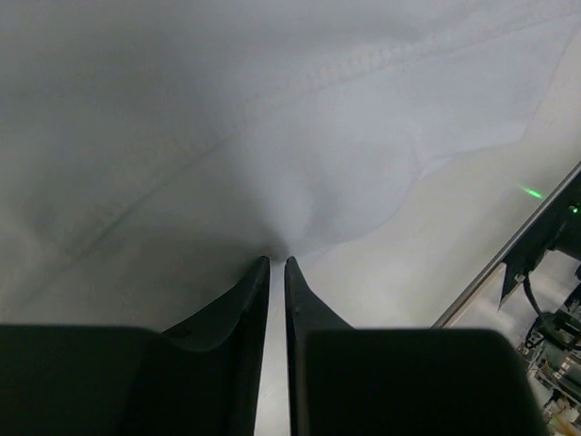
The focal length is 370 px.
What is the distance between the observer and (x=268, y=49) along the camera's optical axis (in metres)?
0.11

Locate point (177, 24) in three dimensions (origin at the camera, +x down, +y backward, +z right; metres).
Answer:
(-0.049, -0.094, -0.029)

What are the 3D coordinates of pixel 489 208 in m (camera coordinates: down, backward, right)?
(-0.008, -0.286, 0.155)

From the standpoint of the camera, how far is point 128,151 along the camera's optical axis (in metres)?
0.10

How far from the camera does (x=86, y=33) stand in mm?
83

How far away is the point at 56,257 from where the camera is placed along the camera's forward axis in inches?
3.98

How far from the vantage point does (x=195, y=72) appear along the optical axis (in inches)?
4.06

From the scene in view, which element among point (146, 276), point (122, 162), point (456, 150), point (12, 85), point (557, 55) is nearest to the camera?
point (12, 85)

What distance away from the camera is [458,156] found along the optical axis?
0.713ft

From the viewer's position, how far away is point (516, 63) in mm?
211

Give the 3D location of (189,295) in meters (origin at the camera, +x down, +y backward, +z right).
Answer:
(0.029, -0.138, -0.038)

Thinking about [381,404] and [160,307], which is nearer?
[381,404]

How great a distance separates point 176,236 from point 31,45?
0.210ft

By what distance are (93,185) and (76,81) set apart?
2.7 centimetres

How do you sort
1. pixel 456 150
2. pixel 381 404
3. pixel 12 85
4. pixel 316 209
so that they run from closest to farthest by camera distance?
pixel 381 404 → pixel 12 85 → pixel 316 209 → pixel 456 150

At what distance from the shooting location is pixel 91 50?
8.5 centimetres

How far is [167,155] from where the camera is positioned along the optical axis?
4.25 inches

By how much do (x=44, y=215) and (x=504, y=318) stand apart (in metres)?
0.55

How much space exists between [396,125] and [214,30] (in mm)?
96

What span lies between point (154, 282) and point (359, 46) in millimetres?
111

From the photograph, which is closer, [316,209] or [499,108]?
[316,209]

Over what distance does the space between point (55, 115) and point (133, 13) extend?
0.03 meters

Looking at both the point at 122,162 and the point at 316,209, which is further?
the point at 316,209
